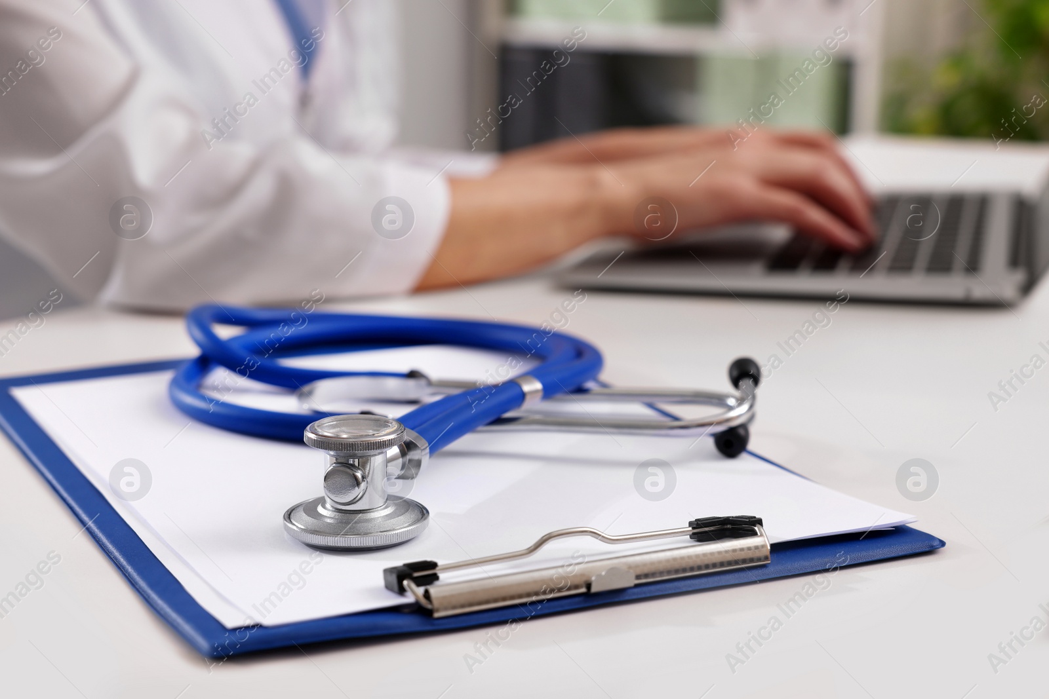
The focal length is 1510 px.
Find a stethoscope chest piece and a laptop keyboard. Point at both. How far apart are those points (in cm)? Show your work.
Stethoscope chest piece: pixel (356, 489), depth ~ 49.8 cm
Laptop keyboard: pixel (901, 240), depth ~ 95.9 cm
Offset in the image plane ~ 31.8 cm
Depth offset = 95.9 - 49.8 = 46.1 cm
Straight-line distance = sqrt(offset in the image plane**2 + depth offset**2) = sqrt(31.8**2 + 46.1**2) = 56.0 cm
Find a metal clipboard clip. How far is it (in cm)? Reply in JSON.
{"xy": [585, 574], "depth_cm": 48.0}
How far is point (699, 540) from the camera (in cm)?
50.3
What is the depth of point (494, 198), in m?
0.926
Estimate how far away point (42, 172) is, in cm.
82.6
